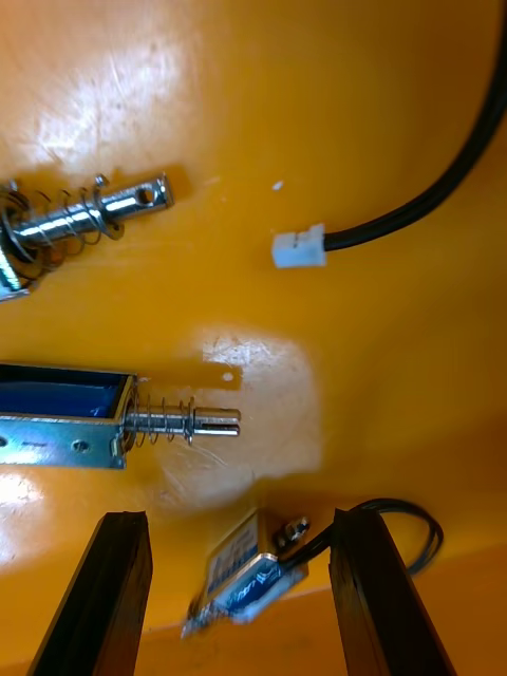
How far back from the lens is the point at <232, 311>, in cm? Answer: It's roughly 7.9 centimetres from the lens.
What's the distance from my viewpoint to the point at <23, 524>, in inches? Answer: Roughly 4.6 inches.
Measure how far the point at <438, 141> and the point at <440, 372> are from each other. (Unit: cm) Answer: roughly 4.6 centimetres
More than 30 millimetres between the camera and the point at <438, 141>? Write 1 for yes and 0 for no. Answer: 1
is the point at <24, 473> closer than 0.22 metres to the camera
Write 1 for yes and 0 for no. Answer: 1
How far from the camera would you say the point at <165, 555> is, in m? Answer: Maybe 0.124 metres.
